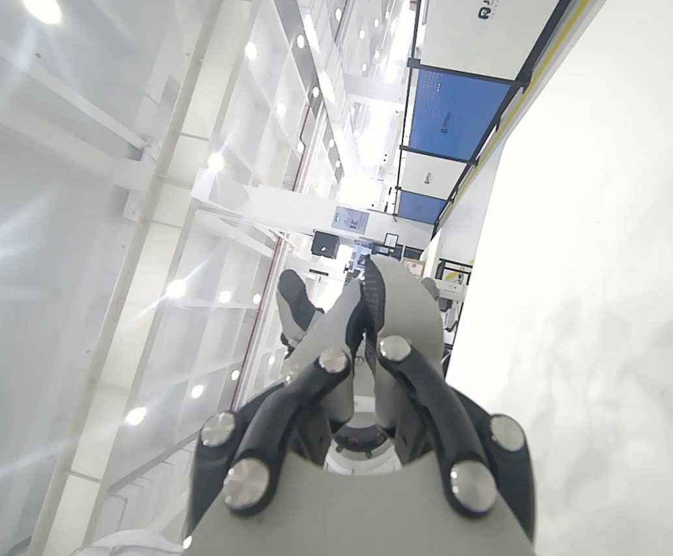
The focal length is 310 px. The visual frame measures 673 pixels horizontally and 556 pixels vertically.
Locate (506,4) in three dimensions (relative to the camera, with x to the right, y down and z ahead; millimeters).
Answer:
(1305, -2068, 2127)

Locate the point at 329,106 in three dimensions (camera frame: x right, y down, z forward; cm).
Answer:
(-7.1, -363.2, 635.0)

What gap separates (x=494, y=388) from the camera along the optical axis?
378 millimetres

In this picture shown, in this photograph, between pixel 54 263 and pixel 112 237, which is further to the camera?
pixel 112 237

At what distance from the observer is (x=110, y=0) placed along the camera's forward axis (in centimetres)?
360.7

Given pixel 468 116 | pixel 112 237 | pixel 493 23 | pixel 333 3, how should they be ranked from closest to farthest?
pixel 493 23 < pixel 468 116 < pixel 112 237 < pixel 333 3

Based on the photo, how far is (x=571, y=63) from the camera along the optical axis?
0.39 m

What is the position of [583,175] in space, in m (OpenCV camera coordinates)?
(0.269, -0.110, 0.290)

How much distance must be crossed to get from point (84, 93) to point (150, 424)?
468.1 cm

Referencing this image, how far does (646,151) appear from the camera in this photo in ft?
0.69

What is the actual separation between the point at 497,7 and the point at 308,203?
407.8 cm

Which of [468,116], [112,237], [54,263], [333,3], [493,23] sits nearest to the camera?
[493,23]

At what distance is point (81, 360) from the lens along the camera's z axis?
430.4 centimetres

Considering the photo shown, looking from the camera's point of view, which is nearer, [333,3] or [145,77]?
[145,77]

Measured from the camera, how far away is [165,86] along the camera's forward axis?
437.1cm

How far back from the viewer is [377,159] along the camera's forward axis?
257.94 inches

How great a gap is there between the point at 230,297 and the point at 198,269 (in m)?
1.03

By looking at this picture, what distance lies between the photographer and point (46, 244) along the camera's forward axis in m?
3.69

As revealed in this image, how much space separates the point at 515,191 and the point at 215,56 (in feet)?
17.91

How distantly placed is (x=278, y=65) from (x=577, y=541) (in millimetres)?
6717

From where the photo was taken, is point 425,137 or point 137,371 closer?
point 425,137

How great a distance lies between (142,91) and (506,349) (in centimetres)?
525.8

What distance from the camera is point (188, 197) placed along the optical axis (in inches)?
175.66
